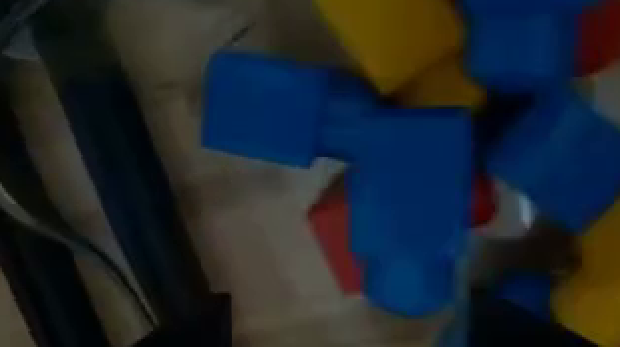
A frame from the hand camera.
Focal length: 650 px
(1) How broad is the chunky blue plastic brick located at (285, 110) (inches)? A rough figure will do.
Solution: My estimate is 1 inch.
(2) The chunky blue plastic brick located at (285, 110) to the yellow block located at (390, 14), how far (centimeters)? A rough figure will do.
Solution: It's about 4 centimeters.
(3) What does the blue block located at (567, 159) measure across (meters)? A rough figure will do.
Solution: It's about 0.04 meters across.
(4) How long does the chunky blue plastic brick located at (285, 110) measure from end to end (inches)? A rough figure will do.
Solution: Best guess, 2 inches.
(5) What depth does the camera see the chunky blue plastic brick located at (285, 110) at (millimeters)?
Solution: About 187 millimeters.
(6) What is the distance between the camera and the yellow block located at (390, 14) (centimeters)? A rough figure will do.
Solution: 19 centimeters, roughly.
